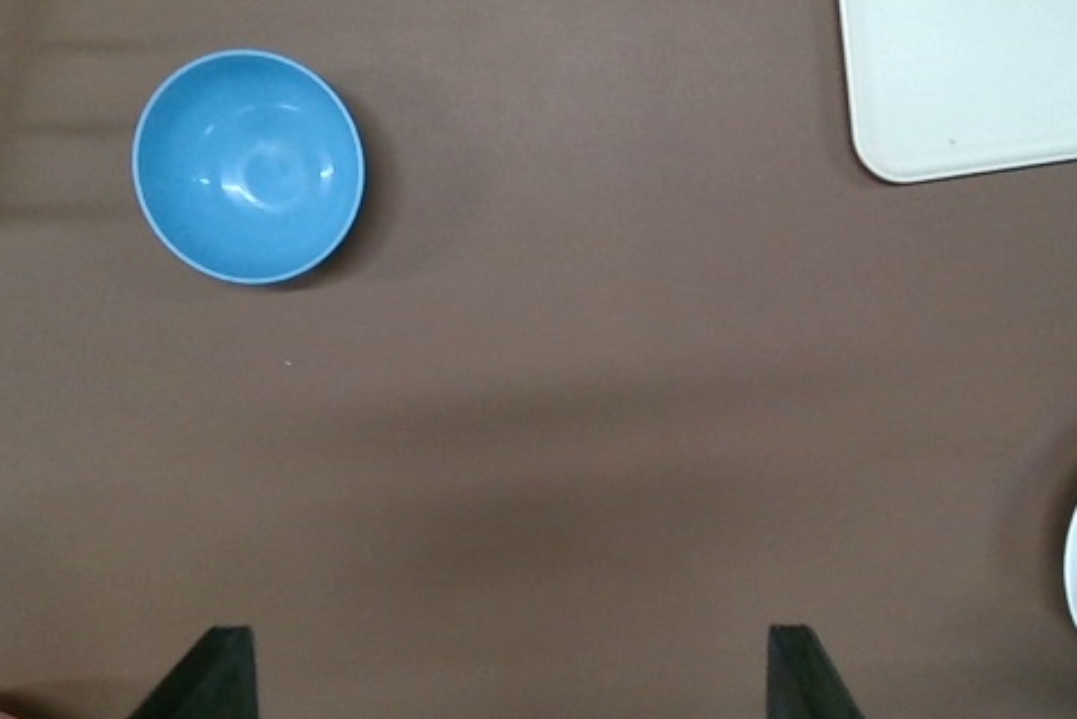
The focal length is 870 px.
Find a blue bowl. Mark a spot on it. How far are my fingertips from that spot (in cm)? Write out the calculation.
Where the fingertips would meet: at (514, 645), depth ≈ 16.4 cm
Blue bowl: at (251, 166), depth ≈ 54.9 cm
Forward = object depth - fingertip depth = 54.9 - 16.4 = 38.5 cm
Right of the fingertips ≈ -19.1 cm
Down from the fingertips ≈ -15.7 cm
Straight-line distance = √(forward² + right² + down²) = √(38.5² + (-19.1)² + (-15.7)²) = 45.8 cm
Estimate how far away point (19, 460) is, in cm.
57.9
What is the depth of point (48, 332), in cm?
56.9
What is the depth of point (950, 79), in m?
0.553
